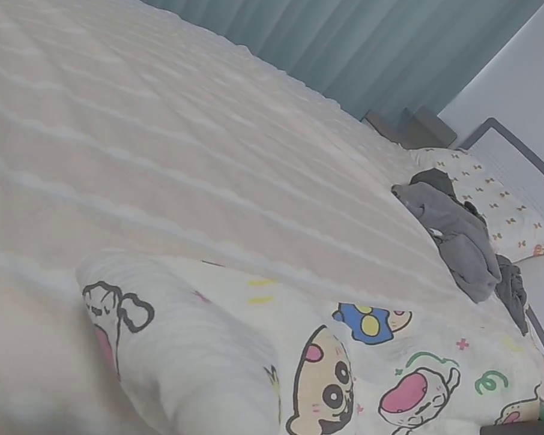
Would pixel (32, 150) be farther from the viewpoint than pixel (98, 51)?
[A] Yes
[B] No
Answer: B
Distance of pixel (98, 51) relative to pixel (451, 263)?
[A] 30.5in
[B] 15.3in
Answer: A
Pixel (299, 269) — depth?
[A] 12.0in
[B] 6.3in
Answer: A
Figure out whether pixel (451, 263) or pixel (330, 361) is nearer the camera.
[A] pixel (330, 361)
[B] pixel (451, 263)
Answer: A
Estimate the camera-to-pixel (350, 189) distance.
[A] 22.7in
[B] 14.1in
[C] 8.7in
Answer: A
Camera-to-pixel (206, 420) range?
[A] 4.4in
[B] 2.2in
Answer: B
